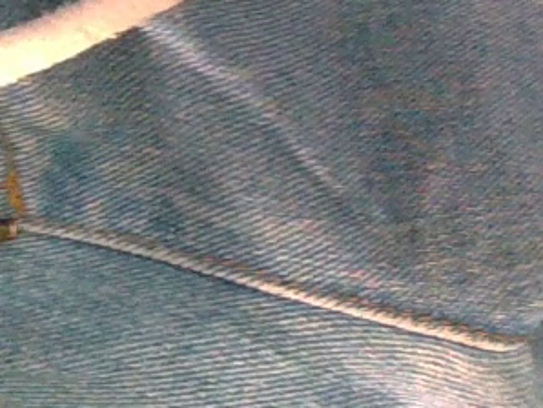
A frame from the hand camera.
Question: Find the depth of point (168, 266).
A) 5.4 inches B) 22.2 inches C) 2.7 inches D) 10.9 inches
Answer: A)

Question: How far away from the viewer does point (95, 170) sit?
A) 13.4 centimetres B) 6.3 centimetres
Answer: A)

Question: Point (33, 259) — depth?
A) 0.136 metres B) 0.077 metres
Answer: A)

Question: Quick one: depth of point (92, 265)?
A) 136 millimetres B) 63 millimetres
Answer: A)

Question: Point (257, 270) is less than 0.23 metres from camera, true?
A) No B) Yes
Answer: B)

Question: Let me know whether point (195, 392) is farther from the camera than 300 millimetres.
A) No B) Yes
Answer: A)

